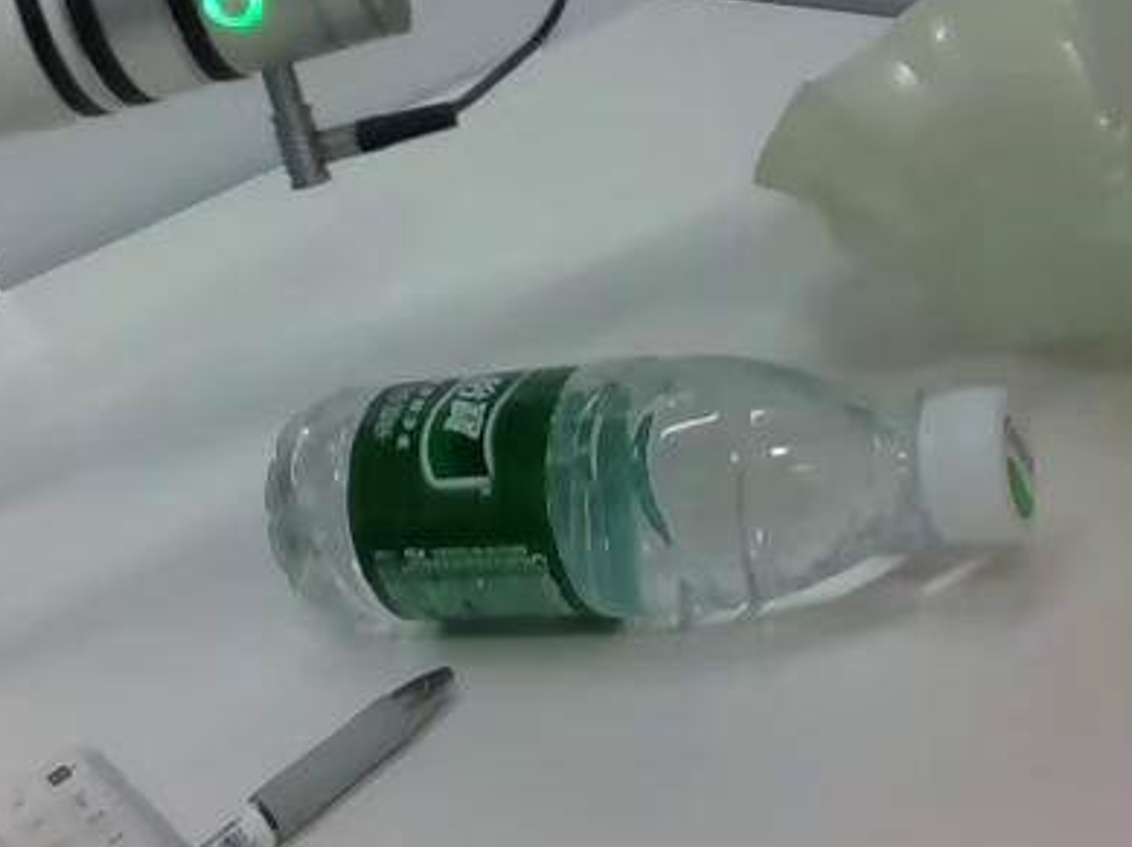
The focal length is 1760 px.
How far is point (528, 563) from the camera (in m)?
0.392
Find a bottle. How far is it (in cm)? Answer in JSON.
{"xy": [638, 496], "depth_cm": 38.4}
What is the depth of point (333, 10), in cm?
39.6
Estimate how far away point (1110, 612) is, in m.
0.363
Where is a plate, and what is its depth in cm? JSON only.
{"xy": [1089, 199], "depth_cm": 53.1}
